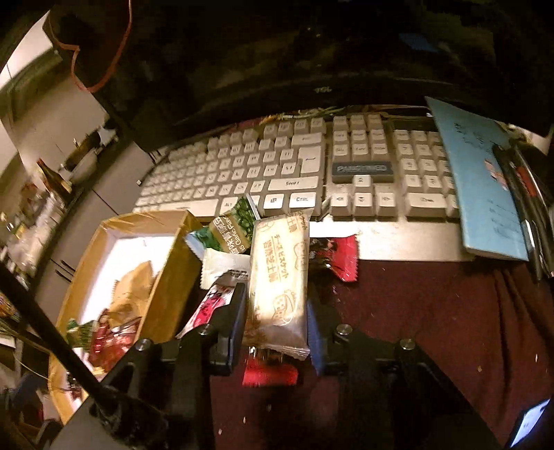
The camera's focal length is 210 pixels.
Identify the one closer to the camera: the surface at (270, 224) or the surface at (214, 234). The surface at (270, 224).
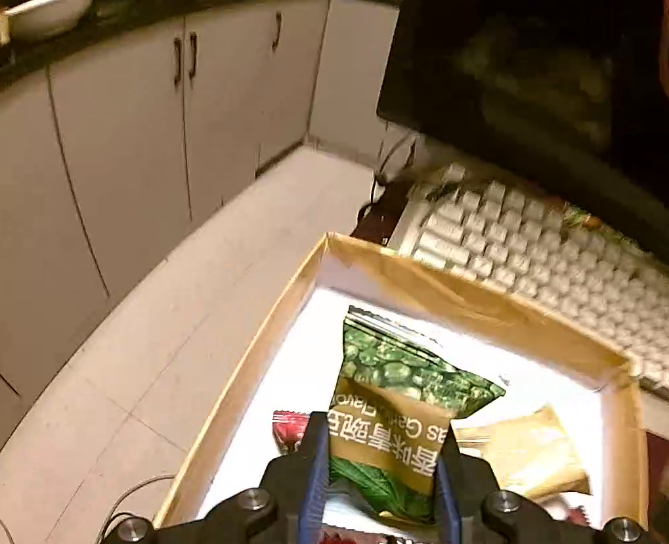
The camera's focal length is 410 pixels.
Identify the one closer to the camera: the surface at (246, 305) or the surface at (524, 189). The surface at (524, 189).
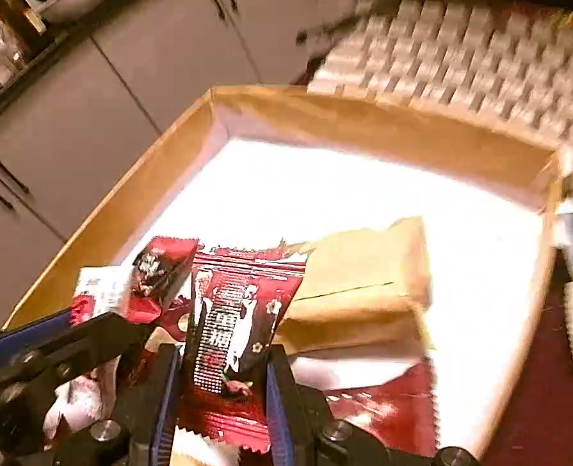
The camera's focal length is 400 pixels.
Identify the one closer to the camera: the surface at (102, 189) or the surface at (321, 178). The surface at (321, 178).
